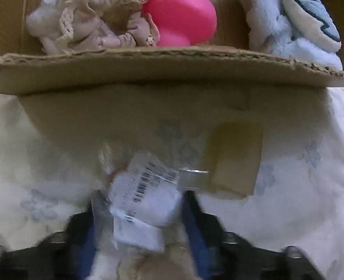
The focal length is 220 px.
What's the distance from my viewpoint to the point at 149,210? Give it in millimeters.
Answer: 111
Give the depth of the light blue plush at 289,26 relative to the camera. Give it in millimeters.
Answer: 127
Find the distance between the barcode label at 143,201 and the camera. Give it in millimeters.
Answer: 110
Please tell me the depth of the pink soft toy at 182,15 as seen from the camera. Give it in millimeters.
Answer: 104
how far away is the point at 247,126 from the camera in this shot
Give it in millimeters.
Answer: 144
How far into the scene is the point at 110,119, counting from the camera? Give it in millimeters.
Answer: 125
